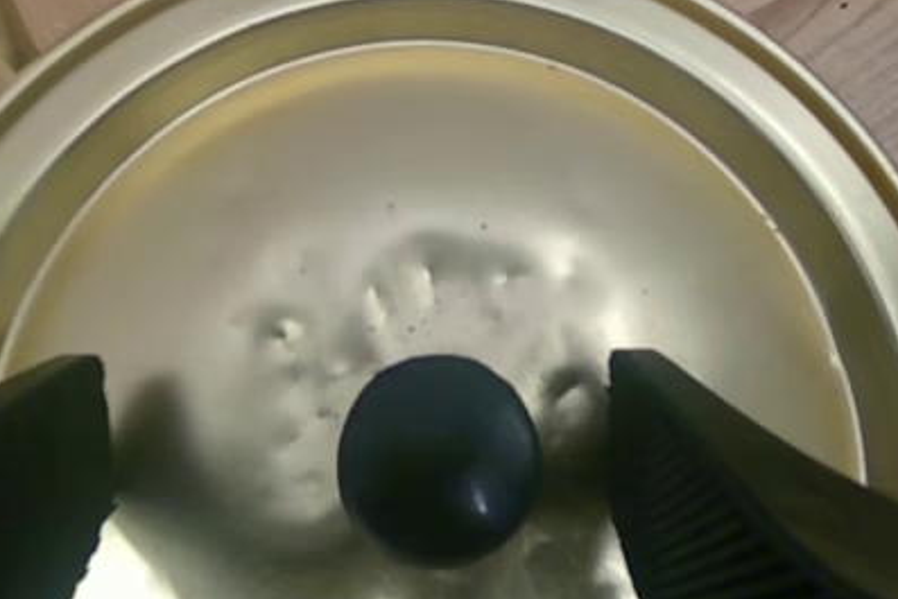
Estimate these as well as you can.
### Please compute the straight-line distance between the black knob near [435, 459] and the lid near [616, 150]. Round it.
6cm

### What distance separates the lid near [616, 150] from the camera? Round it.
15cm

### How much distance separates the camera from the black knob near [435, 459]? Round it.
10cm

